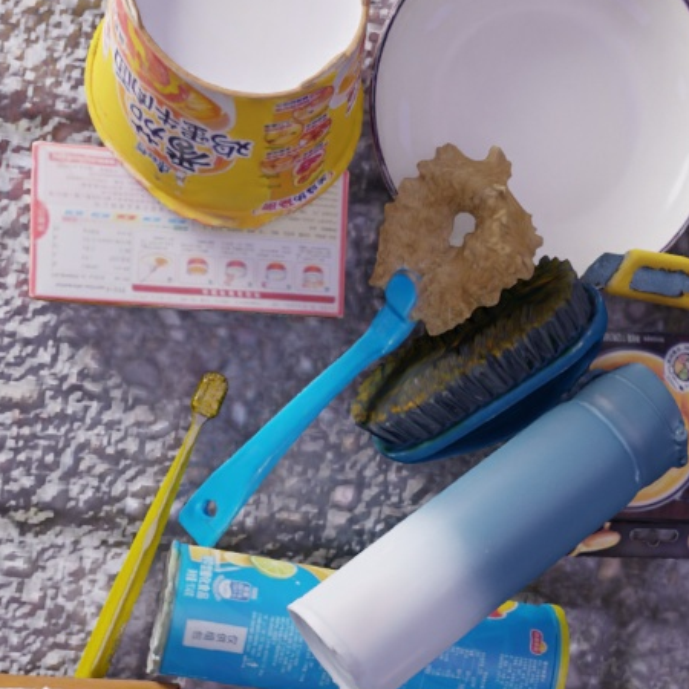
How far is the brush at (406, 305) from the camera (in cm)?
70.8
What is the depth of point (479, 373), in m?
0.708
